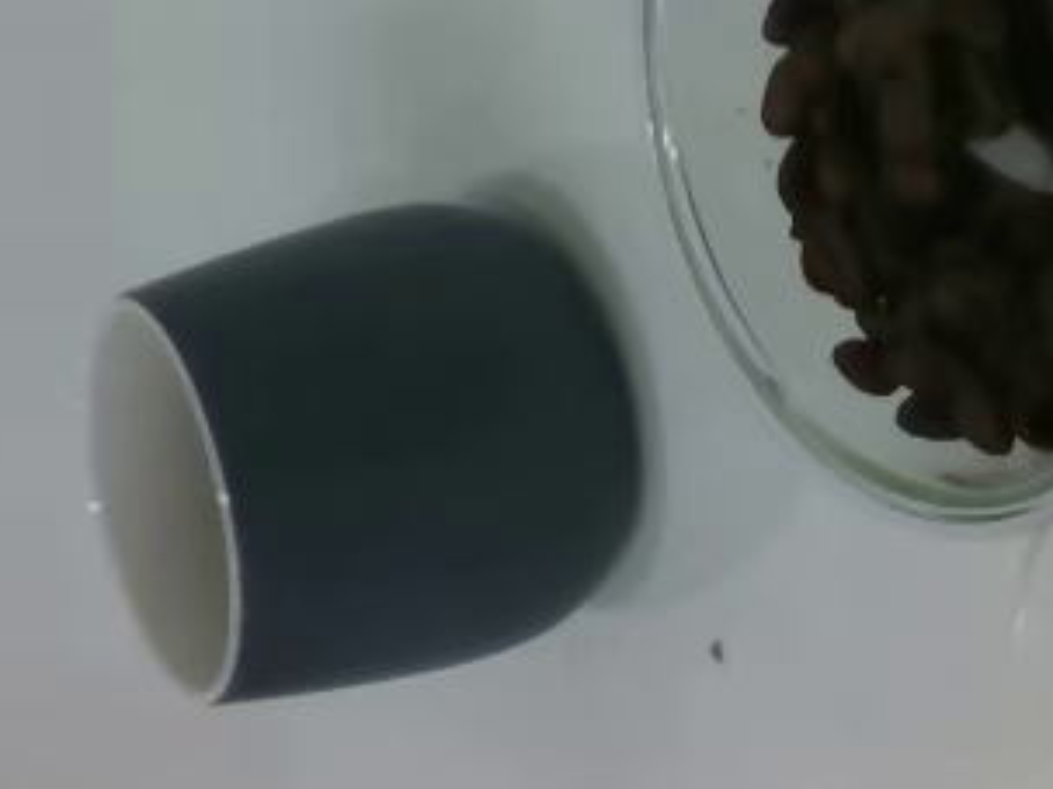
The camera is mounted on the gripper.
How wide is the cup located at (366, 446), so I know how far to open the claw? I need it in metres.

0.110

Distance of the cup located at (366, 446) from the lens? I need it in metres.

0.374

